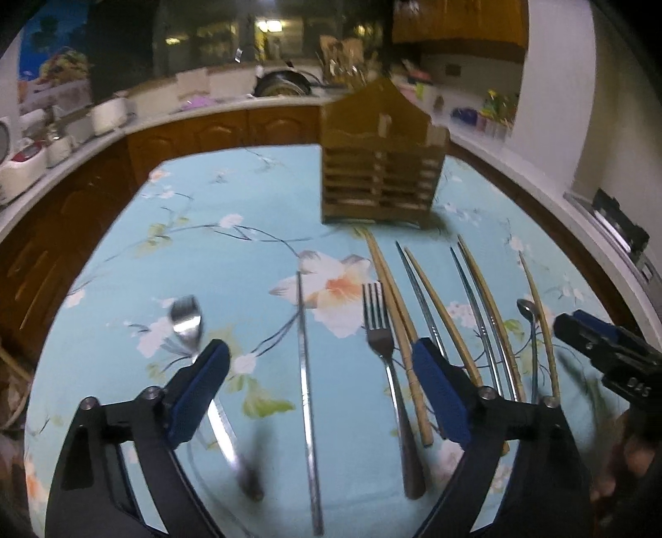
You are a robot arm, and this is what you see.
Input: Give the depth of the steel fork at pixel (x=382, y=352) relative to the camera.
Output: ~18.6 cm.
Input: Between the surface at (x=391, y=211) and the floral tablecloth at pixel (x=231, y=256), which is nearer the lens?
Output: The floral tablecloth at pixel (x=231, y=256).
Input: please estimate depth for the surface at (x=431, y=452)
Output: ~12.7 cm.
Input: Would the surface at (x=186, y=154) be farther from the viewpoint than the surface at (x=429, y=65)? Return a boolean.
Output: False
